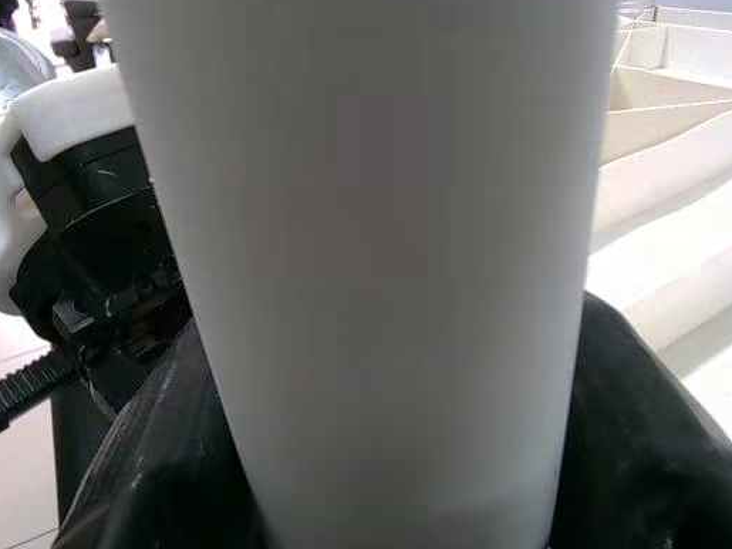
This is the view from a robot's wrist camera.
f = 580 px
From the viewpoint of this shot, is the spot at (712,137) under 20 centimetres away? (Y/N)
N
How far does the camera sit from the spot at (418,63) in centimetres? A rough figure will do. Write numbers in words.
Five centimetres
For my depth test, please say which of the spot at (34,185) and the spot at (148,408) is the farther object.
The spot at (34,185)
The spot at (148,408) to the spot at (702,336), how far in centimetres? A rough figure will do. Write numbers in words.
Twenty-three centimetres
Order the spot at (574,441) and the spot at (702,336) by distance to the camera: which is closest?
The spot at (574,441)
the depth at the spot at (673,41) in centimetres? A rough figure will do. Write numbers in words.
Fifty-one centimetres
